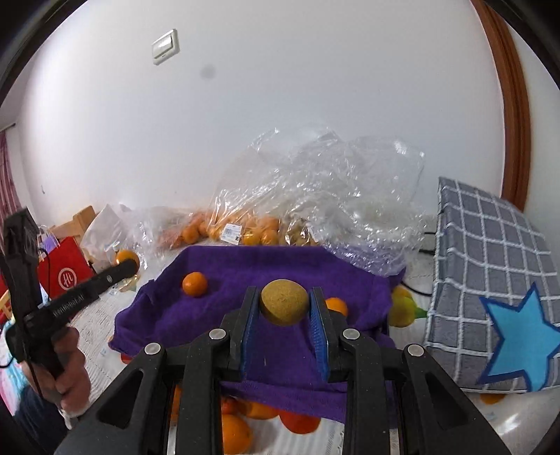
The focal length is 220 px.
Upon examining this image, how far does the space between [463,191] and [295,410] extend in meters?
0.382

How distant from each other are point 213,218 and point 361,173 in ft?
1.119

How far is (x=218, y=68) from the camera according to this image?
0.353 metres

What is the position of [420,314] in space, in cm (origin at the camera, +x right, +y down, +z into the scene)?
(16.4, 9.0, 20.9)

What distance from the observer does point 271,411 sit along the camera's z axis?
0.503 feet

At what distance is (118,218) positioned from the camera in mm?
525

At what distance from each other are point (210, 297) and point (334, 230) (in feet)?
0.678

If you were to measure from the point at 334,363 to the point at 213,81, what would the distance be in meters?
0.534

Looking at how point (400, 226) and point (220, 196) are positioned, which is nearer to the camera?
point (400, 226)

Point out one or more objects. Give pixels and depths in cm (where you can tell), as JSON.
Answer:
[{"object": "white lace-covered table", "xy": [105, 314]}, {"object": "rough speckled skin", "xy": [284, 301], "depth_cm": 10.8}]

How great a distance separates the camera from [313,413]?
0.460ft

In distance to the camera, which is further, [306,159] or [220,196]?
[220,196]

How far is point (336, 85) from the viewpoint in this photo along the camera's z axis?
0.332m

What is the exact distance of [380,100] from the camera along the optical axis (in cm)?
32.3

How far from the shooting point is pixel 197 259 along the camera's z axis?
363 mm

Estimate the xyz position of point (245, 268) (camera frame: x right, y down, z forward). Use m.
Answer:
(-0.062, 0.048, 0.340)

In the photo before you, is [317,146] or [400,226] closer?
[400,226]

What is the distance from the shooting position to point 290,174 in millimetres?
397
